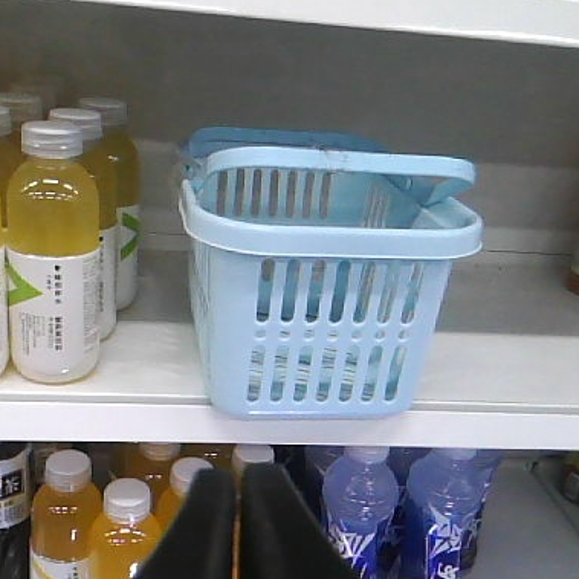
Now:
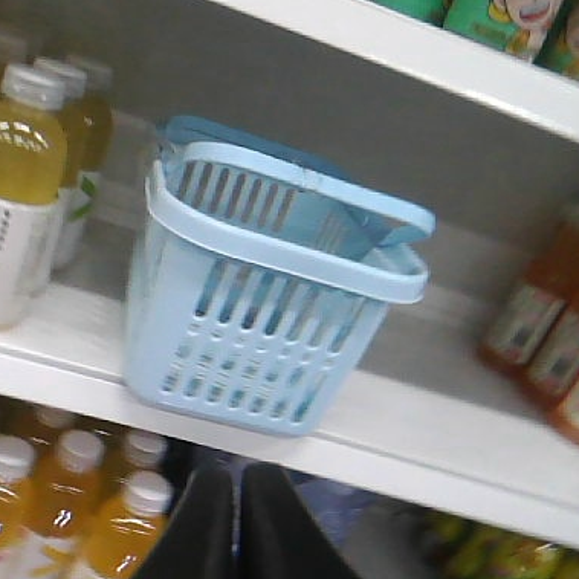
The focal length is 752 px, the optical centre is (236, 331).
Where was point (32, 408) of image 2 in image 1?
[138, 447]
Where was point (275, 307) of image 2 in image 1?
[335, 293]
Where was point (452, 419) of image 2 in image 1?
[555, 359]
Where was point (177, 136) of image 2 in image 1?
[202, 150]
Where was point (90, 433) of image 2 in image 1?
[199, 457]
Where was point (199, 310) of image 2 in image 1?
[261, 315]
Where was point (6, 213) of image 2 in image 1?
[56, 267]
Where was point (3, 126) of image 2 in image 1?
[33, 184]
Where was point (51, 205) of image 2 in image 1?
[96, 249]
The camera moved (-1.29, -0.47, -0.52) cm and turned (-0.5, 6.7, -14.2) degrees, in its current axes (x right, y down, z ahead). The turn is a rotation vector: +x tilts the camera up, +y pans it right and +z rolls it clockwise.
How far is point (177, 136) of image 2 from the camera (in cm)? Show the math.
Match in image 1: (202, 150)
Lens distortion: small
Corrected for the turn = (202, 150) rotated by (0.5, -6.7, 14.2) degrees = (161, 128)
Shift in x = 161 - 177 = -16 px
Pixels from centre = 161 - 236 = -75 px
Depth = (focal length * move right - pixels from centre * move ahead) / shift = (752 * (-1.29) - (-75) * (-0.52)) / (-16) = (-970.08 - 39) / (-16) = -1009.08 / (-16) = 63.1 cm
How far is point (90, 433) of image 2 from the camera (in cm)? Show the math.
Match in image 1: (199, 457)
Lens distortion: small
Corrected for the turn = (199, 457) rotated by (0.5, -6.7, 14.2) degrees = (81, 428)
Shift in x = 81 - 90 = -9 px, too small to triangulate
Estimated depth ≈ 70.5 cm
